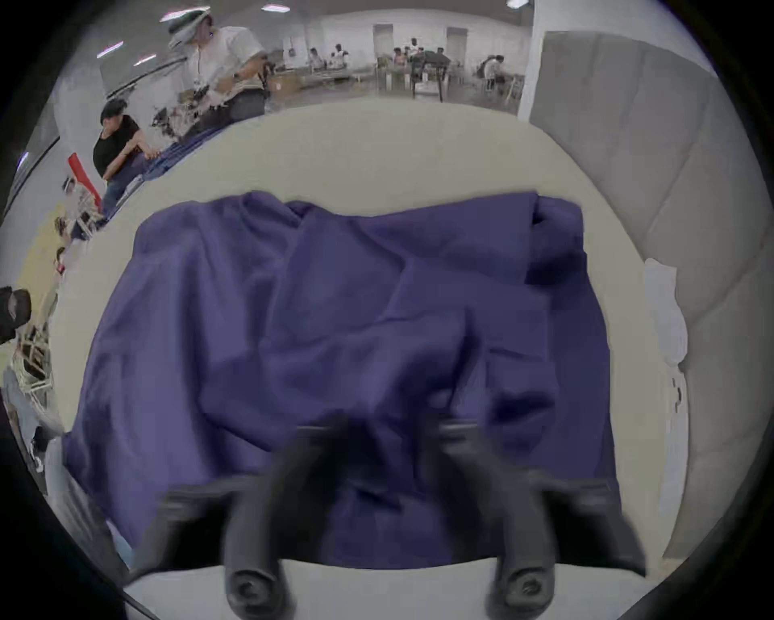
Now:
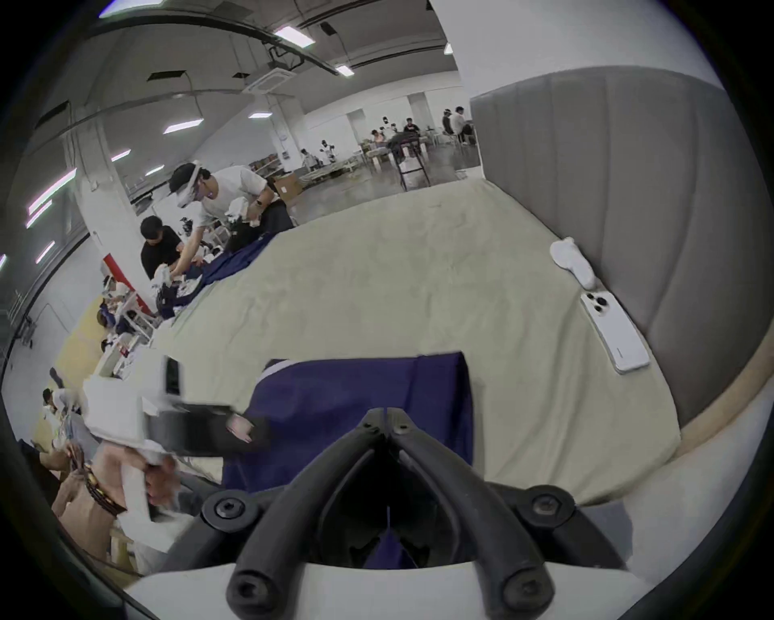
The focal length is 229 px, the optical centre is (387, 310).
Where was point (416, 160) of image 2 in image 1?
[436, 84]
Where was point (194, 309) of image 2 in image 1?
[119, 217]
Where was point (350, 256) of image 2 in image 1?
[308, 155]
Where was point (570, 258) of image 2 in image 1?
[664, 299]
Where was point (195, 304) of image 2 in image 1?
[123, 209]
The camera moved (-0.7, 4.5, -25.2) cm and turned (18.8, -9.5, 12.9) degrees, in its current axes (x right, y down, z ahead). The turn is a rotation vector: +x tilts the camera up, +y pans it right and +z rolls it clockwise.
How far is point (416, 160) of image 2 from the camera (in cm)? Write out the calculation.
Same point in image 1: (436, 84)
Lens distortion: too large to triangulate
Estimated depth: about 262.7 cm
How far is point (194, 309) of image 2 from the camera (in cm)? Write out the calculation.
Same point in image 1: (119, 217)
Lens distortion: too large to triangulate
Estimated depth: about 82.7 cm
